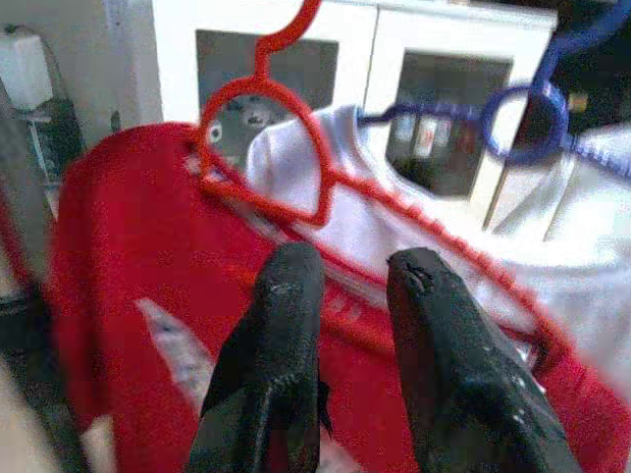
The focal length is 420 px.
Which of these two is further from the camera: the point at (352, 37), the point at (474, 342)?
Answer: the point at (352, 37)
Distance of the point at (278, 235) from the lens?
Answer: around 224 mm
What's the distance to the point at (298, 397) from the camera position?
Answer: around 60 mm
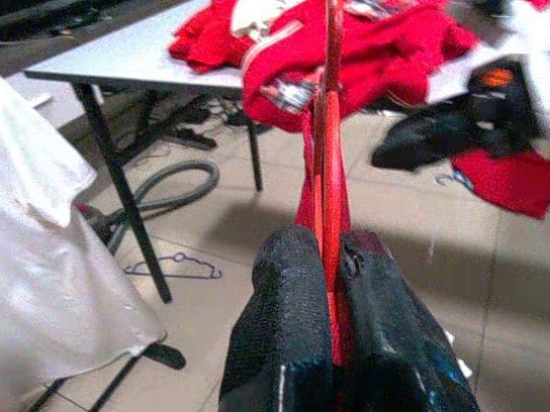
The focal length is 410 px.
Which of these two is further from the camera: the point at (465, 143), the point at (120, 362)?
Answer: the point at (120, 362)
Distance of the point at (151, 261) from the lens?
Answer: around 1048 mm
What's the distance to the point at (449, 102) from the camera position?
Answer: around 276 mm
